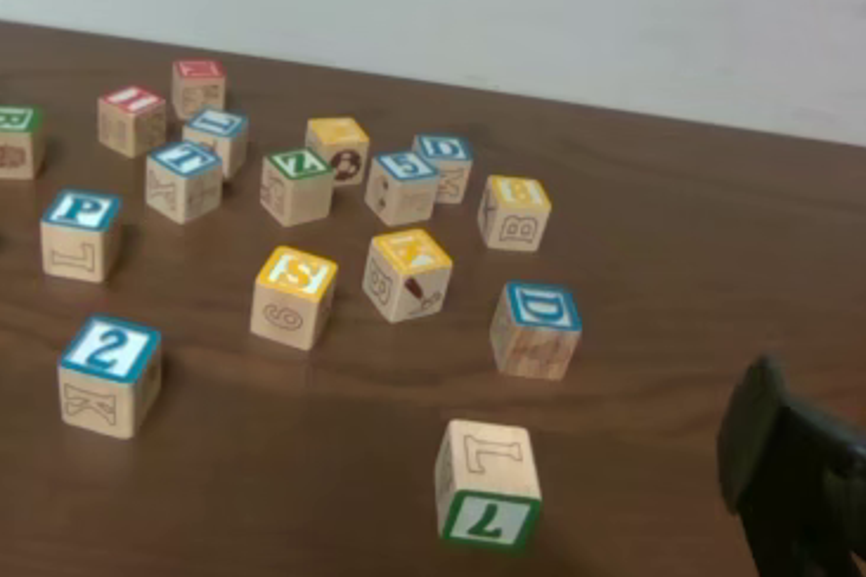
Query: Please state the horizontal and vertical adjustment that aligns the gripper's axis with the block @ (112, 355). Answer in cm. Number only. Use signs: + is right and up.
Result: (-8, -10)
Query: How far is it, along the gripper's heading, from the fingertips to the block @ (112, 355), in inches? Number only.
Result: 6
